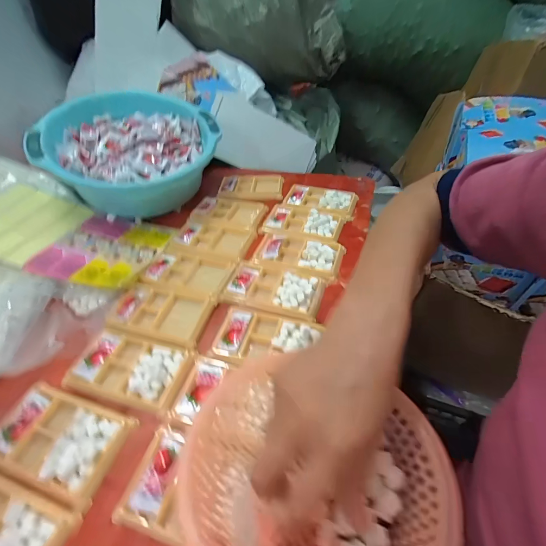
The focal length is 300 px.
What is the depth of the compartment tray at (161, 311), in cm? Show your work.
Edges: (117, 301), (205, 324)
Real size ≈ 12.5 cm
Size in pixels = √((205 − 117)² + (324 − 301)²) = 91 px
Distance from the camera = focal length × real size / size in pixels = 300 × 12.5 / 91 = 41.2 cm
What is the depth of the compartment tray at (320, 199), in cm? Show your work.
Edges: (288, 191), (355, 207)
Real size ≈ 13.2 cm
Size in pixels = √((355 − 288)² + (207 − 191)²) = 69 px
Distance from the camera = focal length × real size / size in pixels = 300 × 13.2 / 69 = 57.4 cm
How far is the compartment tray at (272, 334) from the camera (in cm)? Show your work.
Edges: (223, 321), (314, 341)
Real size ≈ 11.4 cm
Size in pixels = √((314 − 223)² + (341 − 321)²) = 93 px
Distance from the camera = focal length × real size / size in pixels = 300 × 11.4 / 93 = 36.8 cm
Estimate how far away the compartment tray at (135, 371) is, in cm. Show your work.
Edges: (77, 358), (182, 386)
Real size ≈ 12.8 cm
Size in pixels = √((182 − 77)² + (386 − 358)²) = 109 px
Distance from the camera = focal length × real size / size in pixels = 300 × 12.8 / 109 = 35.2 cm
